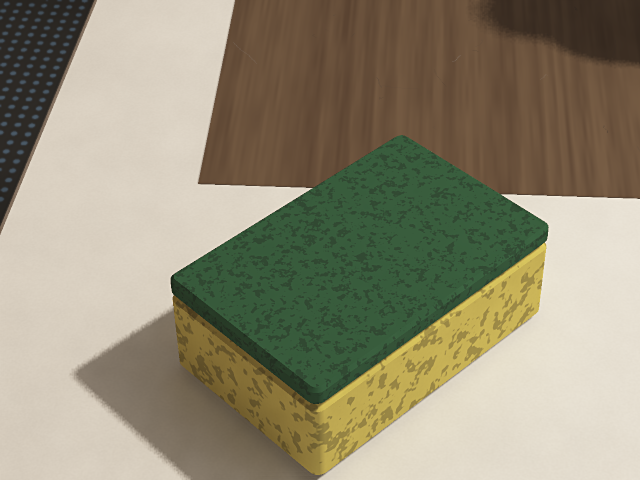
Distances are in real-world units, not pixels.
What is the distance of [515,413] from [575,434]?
1.7cm

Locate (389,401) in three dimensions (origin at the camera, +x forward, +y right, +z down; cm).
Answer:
(38.5, 1.8, 4.2)

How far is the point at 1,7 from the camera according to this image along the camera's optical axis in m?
2.246

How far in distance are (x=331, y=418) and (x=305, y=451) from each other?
14mm

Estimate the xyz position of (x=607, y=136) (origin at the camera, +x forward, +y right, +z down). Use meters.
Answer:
(0.484, 0.095, -0.034)

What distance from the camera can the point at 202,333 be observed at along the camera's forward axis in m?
0.388

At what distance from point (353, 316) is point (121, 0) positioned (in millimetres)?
221

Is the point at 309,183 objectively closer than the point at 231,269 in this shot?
No

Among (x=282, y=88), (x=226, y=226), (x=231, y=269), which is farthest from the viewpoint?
(x=282, y=88)

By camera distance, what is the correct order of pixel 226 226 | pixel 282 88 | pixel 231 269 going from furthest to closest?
pixel 282 88, pixel 226 226, pixel 231 269

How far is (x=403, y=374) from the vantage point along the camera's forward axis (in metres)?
0.383

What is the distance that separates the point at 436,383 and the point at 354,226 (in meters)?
0.048

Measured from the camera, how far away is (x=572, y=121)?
49.0cm

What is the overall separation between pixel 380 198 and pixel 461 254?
31mm

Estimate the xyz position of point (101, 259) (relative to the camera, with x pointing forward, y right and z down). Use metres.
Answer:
(0.444, -0.066, 0.006)

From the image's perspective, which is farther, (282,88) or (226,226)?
(282,88)

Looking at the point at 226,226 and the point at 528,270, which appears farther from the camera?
the point at 226,226

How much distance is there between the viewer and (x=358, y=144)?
482 mm

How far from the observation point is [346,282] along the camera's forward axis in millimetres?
385

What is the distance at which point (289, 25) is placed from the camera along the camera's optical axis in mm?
535

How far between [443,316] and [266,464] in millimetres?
60

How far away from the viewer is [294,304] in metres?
0.379

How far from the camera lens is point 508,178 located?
1.537ft
